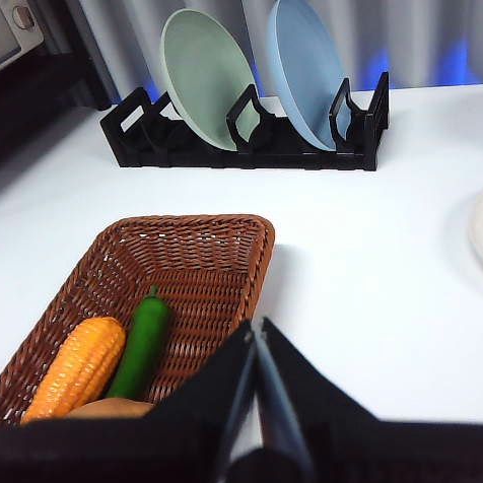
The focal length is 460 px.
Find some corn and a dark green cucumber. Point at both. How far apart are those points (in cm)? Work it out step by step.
Corn: pixel (84, 362), depth: about 36.4 cm
Dark green cucumber: pixel (145, 339), depth: about 39.6 cm
Offset in the image plane: about 4.2 cm
Depth offset = 39.6 - 36.4 = 3.2 cm
Straight-line distance = sqrt(offset in the image plane^2 + depth offset^2) = sqrt(4.2^2 + 3.2^2) = 5.3 cm
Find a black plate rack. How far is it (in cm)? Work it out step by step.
Pixel: (157, 141)
Opposite edges: (244, 90), (244, 167)
Span in pixels = 167 - 90 = 77 px
Actual span: about 11.2 cm
Distance from the camera = focal length * actual span / span in pixels = 460 * 11.2 / 77 = 66.9 cm
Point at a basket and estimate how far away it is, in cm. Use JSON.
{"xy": [206, 263], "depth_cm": 49.0}
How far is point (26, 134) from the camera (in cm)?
89.8
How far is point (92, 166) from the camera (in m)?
0.75
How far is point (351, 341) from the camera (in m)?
0.41
